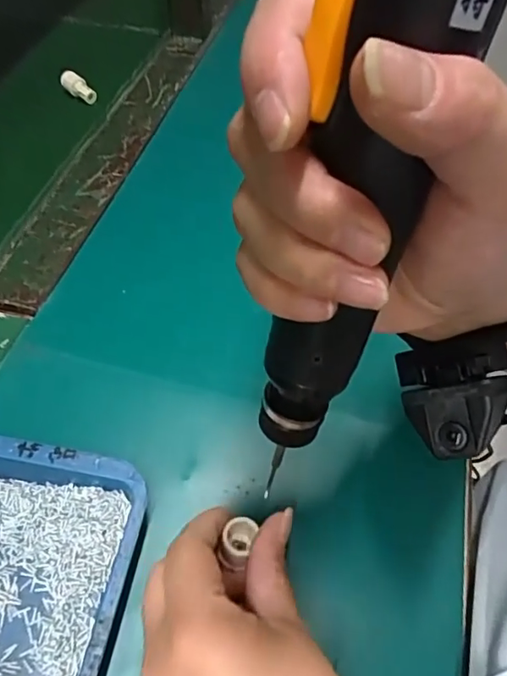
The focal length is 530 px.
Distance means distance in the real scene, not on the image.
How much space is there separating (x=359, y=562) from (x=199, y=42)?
574mm

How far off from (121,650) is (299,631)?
0.333 ft

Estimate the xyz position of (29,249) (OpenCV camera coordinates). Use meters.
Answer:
(-0.175, -0.069, 0.410)

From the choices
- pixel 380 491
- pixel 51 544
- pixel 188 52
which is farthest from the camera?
pixel 188 52

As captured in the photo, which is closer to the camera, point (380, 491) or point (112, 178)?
point (380, 491)

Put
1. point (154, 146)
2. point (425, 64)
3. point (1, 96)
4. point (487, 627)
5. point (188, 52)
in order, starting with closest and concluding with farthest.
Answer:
point (425, 64)
point (487, 627)
point (154, 146)
point (188, 52)
point (1, 96)

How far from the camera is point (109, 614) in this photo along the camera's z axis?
0.250m

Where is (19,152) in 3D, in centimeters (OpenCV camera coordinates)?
(-40.8, -32.4, 91.6)

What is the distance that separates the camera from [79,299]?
15.39 inches

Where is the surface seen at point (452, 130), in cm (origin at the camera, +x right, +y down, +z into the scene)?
(4.1, -4.3, 10.9)

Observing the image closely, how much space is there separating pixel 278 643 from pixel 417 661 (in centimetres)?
12.3

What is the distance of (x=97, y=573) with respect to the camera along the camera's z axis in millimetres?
274

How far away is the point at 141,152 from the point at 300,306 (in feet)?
1.290

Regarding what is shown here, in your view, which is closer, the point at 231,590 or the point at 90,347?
the point at 231,590

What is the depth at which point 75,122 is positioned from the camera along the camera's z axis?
860 mm

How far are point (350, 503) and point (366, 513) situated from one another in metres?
0.011

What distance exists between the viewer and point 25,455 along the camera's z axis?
291mm

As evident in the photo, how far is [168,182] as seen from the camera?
1.614 feet

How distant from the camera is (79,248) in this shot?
0.418 meters

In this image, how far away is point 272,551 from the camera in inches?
9.67

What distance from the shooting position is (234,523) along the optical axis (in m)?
0.264

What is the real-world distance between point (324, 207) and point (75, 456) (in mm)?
221

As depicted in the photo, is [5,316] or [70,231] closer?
[5,316]
